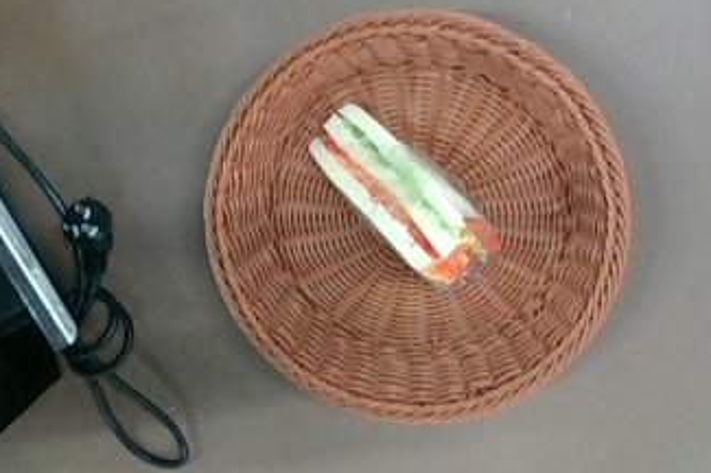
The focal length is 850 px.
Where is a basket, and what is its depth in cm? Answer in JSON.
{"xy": [589, 143], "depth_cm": 56.7}
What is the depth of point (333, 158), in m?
0.581
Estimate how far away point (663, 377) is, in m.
0.663
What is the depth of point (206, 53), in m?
0.618
